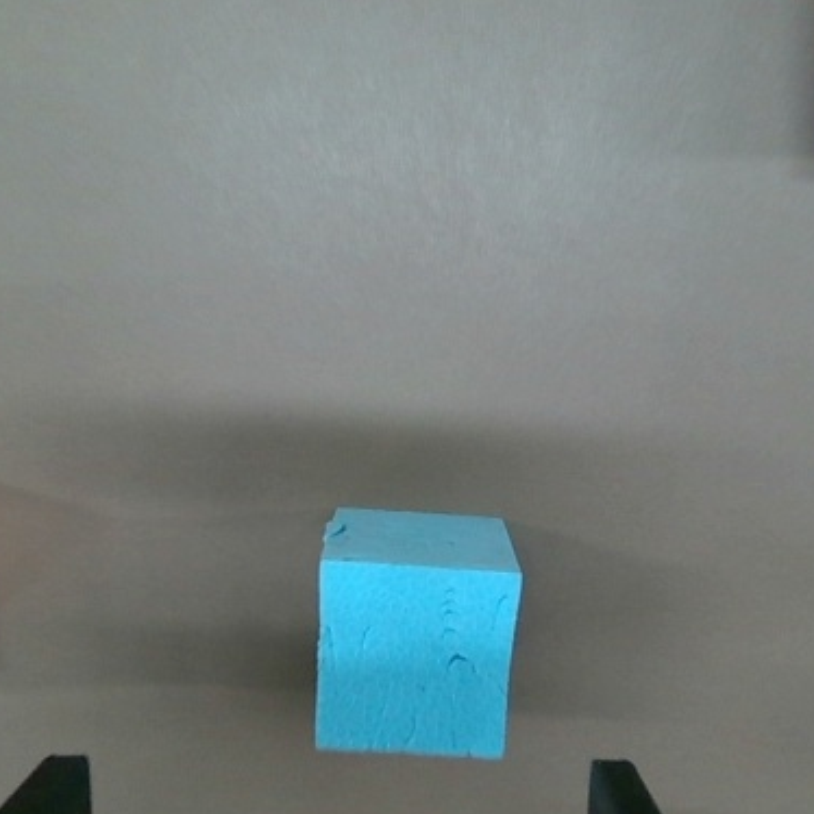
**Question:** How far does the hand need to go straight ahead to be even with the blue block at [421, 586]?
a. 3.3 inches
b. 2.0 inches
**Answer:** a

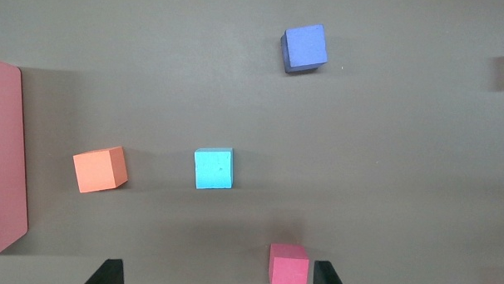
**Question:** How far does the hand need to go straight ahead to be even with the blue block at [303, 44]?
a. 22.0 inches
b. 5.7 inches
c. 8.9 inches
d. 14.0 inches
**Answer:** d

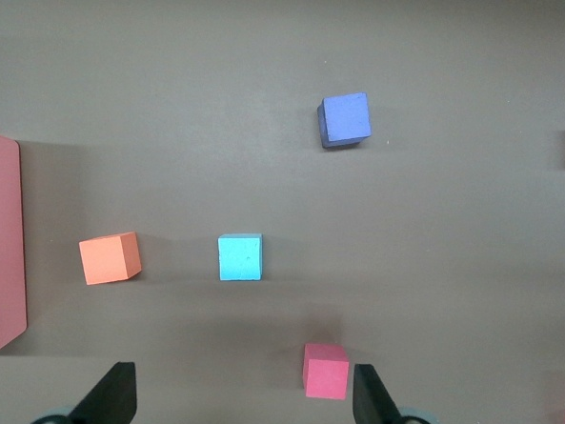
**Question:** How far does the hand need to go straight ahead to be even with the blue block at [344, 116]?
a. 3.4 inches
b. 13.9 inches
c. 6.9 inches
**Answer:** b

